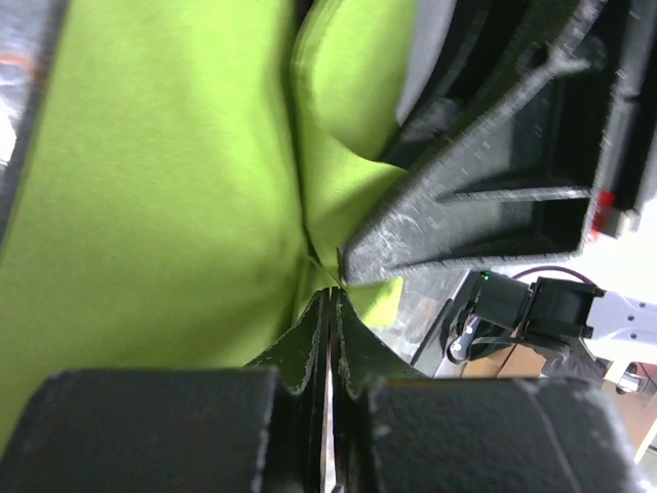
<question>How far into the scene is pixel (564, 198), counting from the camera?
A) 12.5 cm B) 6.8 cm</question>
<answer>A) 12.5 cm</answer>
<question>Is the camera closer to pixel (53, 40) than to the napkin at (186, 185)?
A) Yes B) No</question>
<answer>A) Yes</answer>
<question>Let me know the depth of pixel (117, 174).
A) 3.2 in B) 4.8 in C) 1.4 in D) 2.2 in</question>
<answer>A) 3.2 in</answer>
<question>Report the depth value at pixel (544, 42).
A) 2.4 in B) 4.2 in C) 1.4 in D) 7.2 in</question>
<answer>B) 4.2 in</answer>
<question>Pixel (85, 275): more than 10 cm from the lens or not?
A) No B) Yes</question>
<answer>A) No</answer>
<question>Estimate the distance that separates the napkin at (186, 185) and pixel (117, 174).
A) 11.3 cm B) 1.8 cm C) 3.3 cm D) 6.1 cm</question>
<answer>B) 1.8 cm</answer>
